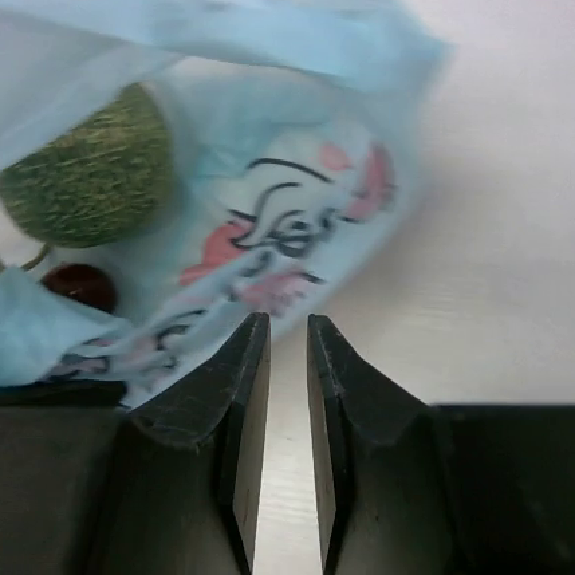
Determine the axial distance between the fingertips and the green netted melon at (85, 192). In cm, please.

12.9

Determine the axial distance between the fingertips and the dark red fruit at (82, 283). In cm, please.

11.3

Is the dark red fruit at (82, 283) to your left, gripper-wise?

Yes

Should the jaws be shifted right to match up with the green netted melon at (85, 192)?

No

